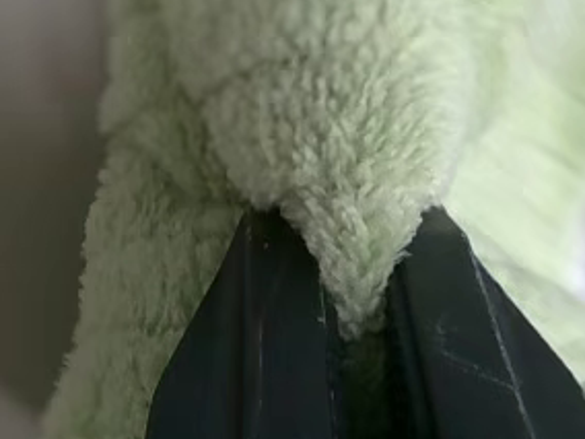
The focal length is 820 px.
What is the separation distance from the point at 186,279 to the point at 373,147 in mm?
24

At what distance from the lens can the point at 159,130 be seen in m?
0.089

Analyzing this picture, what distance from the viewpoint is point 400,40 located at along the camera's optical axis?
7.6 cm

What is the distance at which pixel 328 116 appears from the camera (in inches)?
2.92

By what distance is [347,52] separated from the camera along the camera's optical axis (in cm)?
7.5

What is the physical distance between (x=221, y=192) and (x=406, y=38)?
24 mm

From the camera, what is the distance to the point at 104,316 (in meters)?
0.091

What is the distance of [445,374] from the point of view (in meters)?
0.067

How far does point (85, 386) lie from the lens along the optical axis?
0.288 feet

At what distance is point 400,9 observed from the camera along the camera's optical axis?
7.7cm

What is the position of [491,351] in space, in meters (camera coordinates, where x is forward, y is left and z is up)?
(0.069, -0.016, -0.011)

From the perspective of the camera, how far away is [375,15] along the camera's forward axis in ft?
0.249

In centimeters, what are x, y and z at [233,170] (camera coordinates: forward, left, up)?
(7.9, 0.6, 0.5)

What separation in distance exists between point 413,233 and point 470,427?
0.059ft

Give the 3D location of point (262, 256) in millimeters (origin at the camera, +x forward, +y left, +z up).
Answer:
(73, 3, -3)
